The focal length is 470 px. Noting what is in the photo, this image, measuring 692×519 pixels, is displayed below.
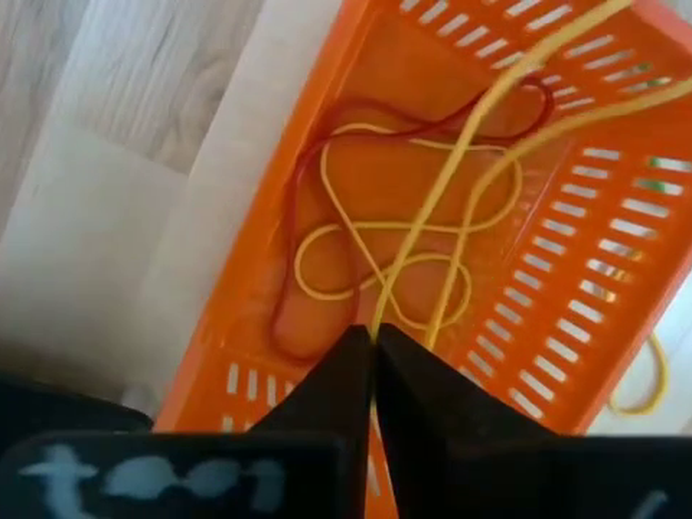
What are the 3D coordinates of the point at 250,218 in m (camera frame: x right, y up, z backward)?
(-0.021, 0.009, -0.101)

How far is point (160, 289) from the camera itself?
0.509 feet

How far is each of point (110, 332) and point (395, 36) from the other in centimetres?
13.4

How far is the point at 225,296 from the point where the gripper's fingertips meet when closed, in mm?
37

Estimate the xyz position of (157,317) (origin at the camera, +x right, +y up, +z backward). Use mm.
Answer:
(-65, -20, -158)

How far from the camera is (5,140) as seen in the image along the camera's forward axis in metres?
0.133

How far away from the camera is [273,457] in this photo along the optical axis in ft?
0.113

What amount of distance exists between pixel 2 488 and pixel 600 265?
156 mm

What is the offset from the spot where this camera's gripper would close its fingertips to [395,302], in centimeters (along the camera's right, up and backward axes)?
(1.1, 0.5, -6.3)

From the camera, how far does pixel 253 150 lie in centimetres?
15.0

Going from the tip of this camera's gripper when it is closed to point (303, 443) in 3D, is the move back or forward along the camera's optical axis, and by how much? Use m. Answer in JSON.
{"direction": "back", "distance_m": 0.075}

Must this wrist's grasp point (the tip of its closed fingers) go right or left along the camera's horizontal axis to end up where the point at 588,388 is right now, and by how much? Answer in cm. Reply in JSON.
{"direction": "right", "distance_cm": 6.4}

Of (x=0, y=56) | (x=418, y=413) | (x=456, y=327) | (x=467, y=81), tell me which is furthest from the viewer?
(x=456, y=327)

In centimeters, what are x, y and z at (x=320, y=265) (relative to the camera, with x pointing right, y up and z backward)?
(-0.9, -0.2, -16.2)

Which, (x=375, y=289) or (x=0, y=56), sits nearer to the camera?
(x=0, y=56)

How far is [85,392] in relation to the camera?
0.159 m

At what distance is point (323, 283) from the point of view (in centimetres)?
16.4

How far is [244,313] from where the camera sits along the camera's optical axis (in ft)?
0.523

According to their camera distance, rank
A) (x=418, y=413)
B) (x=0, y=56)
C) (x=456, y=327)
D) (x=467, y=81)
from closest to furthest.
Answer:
1. (x=418, y=413)
2. (x=0, y=56)
3. (x=467, y=81)
4. (x=456, y=327)

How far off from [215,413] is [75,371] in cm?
5.6

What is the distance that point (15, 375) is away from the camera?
139 millimetres

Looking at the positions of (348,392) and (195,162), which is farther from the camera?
(195,162)

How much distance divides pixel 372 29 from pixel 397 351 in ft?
0.340

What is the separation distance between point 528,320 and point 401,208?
0.059 meters

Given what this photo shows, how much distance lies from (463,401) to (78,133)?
132 mm

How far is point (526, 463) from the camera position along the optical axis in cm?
4.2
